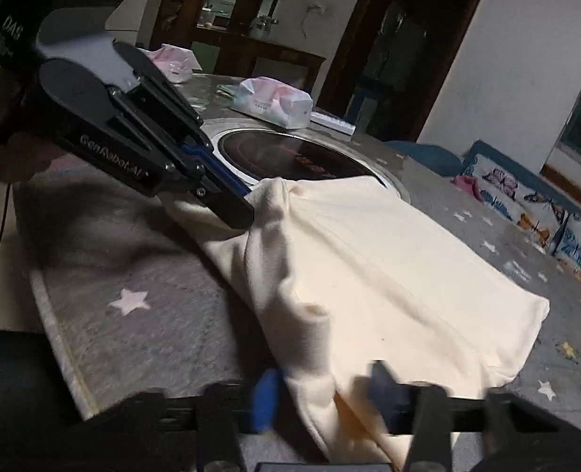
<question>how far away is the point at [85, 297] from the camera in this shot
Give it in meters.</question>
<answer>roughly 0.18 m</answer>
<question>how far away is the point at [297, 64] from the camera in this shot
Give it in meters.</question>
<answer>roughly 2.36 m</answer>
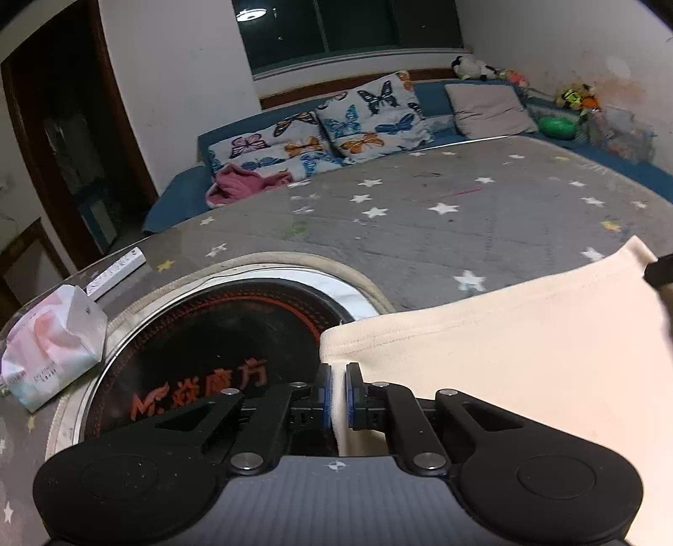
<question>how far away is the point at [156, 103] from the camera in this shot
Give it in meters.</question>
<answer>roughly 1.34 m</answer>
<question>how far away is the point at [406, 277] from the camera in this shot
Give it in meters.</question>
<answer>roughly 0.23 m</answer>
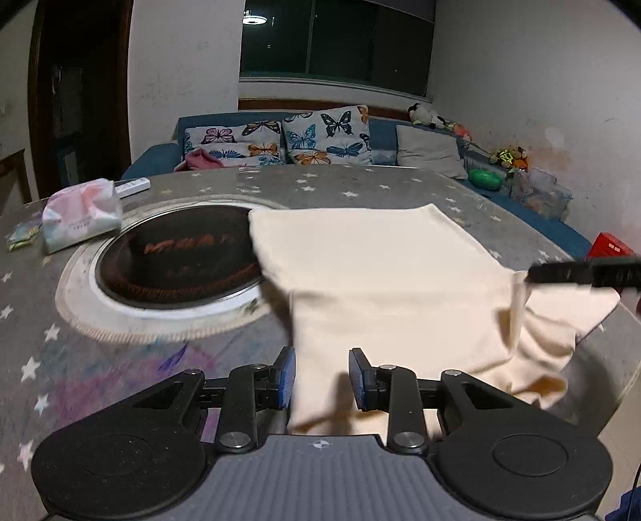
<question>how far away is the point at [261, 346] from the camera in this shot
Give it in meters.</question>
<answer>roughly 0.21 m</answer>
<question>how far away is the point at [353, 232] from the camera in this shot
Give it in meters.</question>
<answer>roughly 0.36 m</answer>
